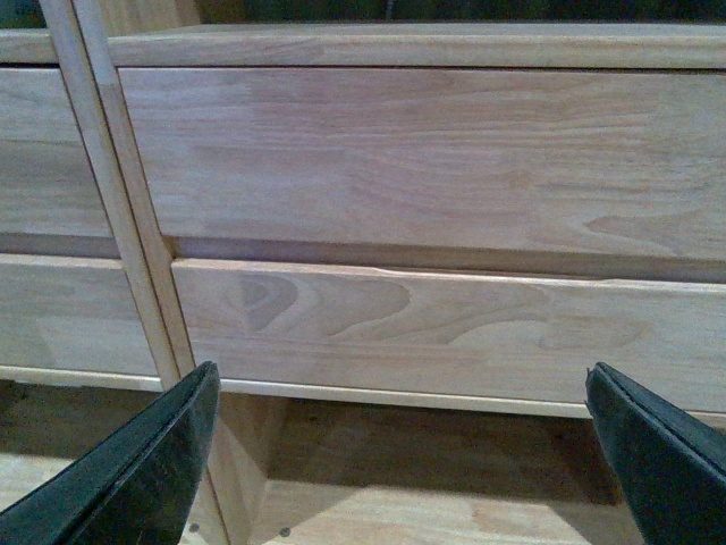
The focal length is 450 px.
> How far back from the lens is the spot at pixel (143, 202), in millimetres?
357
> Determine whether the spot at pixel (124, 42) or the spot at pixel (82, 168) is closer to the camera.
spot at pixel (124, 42)
> The spot at pixel (608, 285) is how far from the camera, in millimetres?
361
> In this photo, does the spot at pixel (93, 382) lie less than 200 millimetres from the point the shot was taken from?
no
> How far is the spot at pixel (377, 152) from where the picture was taken, in millimetres?
317
> In this picture, how far from the camera is the spot at pixel (263, 158), in millimetres?
327
> In three-dimensional space, how far apart are the spot at pixel (143, 202) and the spot at pixel (124, 42), in millimetres?
115
> Could you tell me how far apart the spot at pixel (608, 285) and the spot at pixel (82, 168) really are, in millimetres?
425
